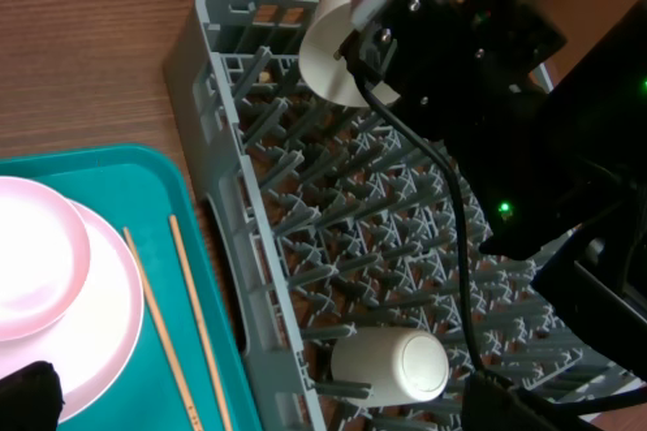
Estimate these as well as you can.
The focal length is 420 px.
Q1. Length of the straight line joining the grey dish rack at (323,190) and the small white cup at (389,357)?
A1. 19.9 cm

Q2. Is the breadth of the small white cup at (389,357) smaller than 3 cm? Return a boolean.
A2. false

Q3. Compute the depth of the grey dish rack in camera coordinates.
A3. 47.0 cm

